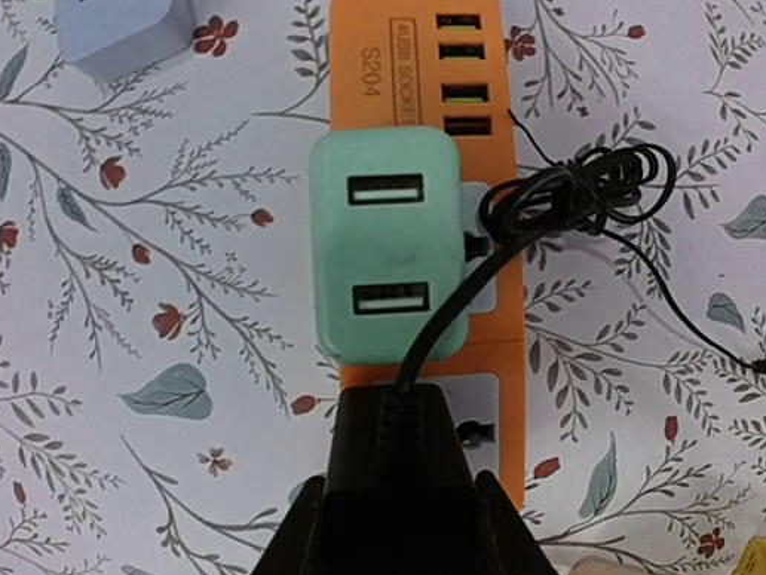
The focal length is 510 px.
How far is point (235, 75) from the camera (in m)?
0.16
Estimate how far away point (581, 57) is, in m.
0.17
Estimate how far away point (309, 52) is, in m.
0.16
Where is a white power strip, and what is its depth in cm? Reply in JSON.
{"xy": [122, 3], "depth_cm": 13.6}
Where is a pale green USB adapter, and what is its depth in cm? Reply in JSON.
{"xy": [383, 184], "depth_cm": 10.2}
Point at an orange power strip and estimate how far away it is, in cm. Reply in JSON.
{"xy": [407, 37], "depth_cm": 12.0}
